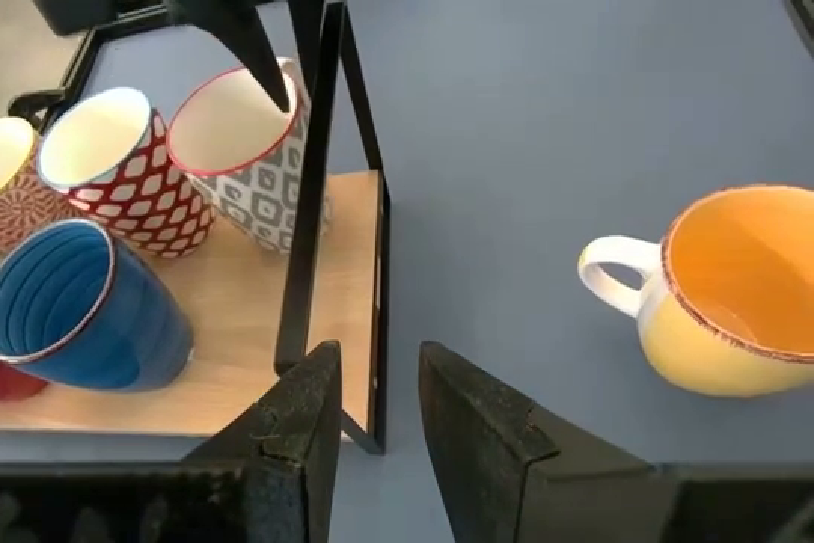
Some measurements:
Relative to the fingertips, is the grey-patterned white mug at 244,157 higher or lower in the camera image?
Higher
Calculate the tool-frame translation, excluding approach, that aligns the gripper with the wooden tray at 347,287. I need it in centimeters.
Left: 0.3 centimeters; down: 6.5 centimeters
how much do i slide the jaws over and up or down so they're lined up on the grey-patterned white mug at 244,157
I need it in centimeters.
Left: 6.2 centimeters; up: 2.4 centimeters
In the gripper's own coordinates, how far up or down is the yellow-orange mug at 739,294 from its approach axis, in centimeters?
Down: 4.8 centimeters
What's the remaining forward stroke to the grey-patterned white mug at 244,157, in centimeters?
Around 18.4 centimeters
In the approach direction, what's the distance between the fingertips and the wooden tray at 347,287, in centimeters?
Around 21.2 centimeters
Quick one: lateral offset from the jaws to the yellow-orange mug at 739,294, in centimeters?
Right: 21.8 centimeters
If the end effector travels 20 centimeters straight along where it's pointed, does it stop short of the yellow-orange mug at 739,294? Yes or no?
No
